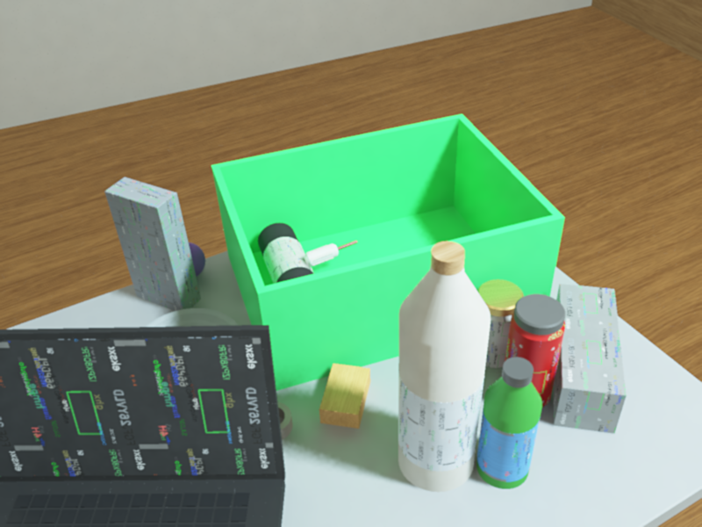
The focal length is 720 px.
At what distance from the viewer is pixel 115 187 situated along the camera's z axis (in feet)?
3.20

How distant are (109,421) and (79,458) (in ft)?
0.23

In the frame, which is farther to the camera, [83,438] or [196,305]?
[196,305]

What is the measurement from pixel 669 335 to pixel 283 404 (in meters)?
1.73

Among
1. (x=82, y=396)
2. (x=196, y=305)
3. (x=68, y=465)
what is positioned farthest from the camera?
(x=196, y=305)

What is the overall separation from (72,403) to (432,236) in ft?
2.03

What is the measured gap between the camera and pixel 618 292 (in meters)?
2.42

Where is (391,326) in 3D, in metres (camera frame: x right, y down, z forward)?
(0.053, 0.081, 0.934)

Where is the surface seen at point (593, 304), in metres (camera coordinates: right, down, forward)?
(0.315, 0.053, 0.936)

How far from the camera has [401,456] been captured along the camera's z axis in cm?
81.8

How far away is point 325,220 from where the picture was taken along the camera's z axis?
1164 mm

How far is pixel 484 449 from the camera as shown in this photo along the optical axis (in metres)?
0.79

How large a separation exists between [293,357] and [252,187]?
300mm

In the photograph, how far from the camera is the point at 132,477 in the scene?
82.4 centimetres

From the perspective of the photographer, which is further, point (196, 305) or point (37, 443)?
point (196, 305)

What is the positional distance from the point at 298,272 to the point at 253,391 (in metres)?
0.29

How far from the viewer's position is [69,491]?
0.82 m

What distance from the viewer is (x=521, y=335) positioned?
82.0 centimetres

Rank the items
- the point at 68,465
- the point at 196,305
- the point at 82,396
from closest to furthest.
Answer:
the point at 82,396 < the point at 68,465 < the point at 196,305

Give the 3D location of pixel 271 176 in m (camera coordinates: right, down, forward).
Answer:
(-0.119, -0.131, 1.082)

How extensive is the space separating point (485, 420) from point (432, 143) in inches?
20.40

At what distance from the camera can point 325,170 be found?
110.8 centimetres
